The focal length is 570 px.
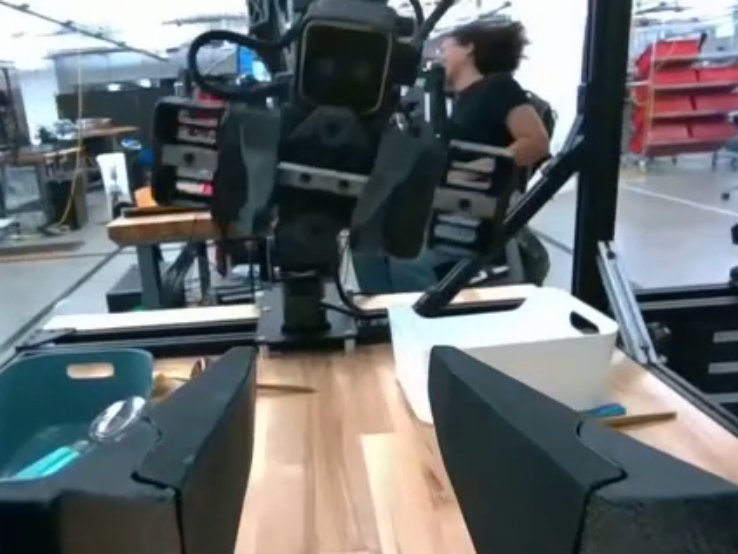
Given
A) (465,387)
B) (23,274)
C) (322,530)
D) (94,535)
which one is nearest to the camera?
(94,535)

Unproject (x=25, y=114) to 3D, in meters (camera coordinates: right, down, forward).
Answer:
(-3.036, -1.443, 4.613)

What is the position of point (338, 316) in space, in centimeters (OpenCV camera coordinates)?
(-4.3, 5.2, 75.2)

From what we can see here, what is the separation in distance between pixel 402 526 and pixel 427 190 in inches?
10.41

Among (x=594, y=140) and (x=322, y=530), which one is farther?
(x=594, y=140)

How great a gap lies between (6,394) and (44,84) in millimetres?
5127

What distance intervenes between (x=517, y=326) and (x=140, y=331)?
493mm

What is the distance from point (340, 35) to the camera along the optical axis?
0.275 metres

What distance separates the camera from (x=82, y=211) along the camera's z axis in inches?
197.46

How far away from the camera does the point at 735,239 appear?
2.639ft

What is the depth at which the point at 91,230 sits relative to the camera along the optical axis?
492.5 cm

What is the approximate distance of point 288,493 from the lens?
1.482 ft

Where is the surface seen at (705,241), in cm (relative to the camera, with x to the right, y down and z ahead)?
(211.0, -22.6, 383.8)

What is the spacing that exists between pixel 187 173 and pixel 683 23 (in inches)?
238.96

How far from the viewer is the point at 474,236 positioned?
30.4 cm

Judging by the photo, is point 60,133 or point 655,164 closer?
point 60,133

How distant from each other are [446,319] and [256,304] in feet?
1.077

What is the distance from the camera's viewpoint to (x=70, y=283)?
3783mm

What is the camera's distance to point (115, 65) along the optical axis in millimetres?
4662

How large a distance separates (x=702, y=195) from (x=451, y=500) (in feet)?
17.296

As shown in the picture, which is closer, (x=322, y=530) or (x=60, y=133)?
(x=322, y=530)

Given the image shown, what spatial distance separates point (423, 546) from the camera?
400 mm

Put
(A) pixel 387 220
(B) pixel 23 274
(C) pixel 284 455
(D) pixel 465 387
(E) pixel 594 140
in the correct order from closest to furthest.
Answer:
1. (D) pixel 465 387
2. (A) pixel 387 220
3. (C) pixel 284 455
4. (E) pixel 594 140
5. (B) pixel 23 274
